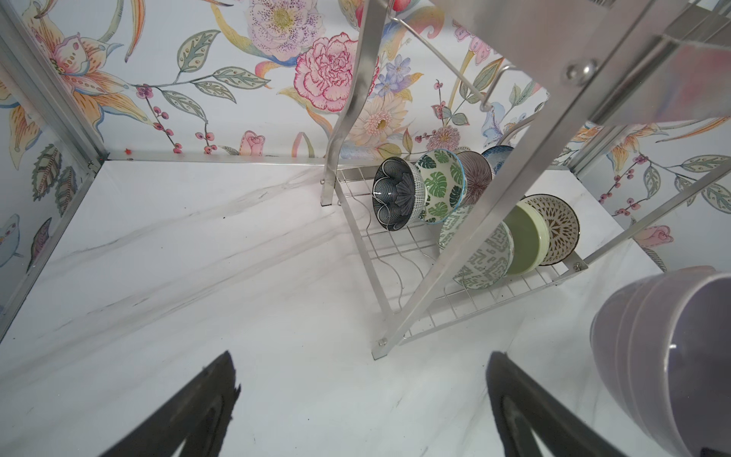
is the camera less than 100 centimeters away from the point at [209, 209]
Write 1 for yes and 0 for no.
1

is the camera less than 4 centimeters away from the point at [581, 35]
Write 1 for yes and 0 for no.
0

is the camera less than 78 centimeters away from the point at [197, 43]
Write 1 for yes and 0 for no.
1

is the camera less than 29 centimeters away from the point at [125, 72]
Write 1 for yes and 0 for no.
0

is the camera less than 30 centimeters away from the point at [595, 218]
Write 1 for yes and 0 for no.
0

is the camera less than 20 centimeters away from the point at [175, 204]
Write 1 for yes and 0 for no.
0

